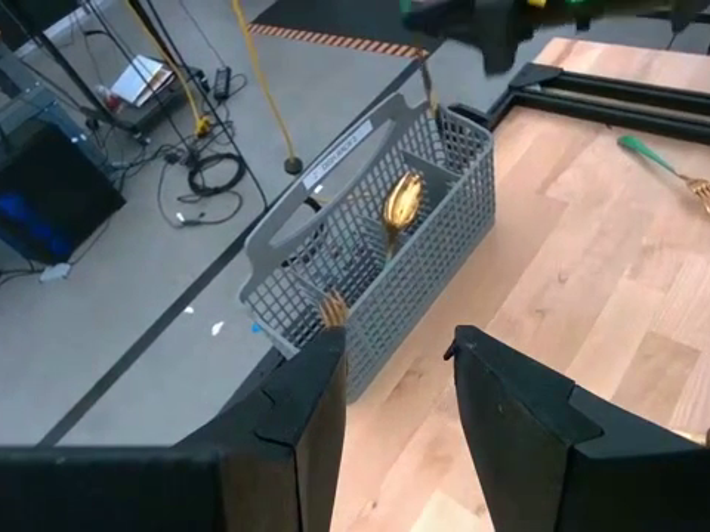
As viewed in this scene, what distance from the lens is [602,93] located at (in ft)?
2.273

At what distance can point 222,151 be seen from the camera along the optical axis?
2.371 m

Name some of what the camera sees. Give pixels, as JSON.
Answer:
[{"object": "wire-mesh caddy", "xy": [382, 222]}]

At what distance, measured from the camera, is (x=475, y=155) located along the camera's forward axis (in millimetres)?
539

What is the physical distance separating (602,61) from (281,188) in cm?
151.6

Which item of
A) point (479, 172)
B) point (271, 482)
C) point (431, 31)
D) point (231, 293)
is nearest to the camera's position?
point (271, 482)

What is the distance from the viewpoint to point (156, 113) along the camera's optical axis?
263.5cm

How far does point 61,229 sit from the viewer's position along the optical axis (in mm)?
2159

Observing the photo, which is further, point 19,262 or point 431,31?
point 19,262

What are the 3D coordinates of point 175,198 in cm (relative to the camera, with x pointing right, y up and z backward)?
(-84.3, 31.6, -224.7)

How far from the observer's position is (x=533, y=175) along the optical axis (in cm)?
64.4

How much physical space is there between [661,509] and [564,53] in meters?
0.872

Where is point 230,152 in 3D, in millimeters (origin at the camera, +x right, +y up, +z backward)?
(-611, 553, -2347)

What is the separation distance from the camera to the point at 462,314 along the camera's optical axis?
0.550 meters

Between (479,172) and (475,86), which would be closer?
(479,172)

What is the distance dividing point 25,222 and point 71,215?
0.614 ft

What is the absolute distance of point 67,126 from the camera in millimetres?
2167

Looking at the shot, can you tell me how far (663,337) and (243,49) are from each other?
3.014m
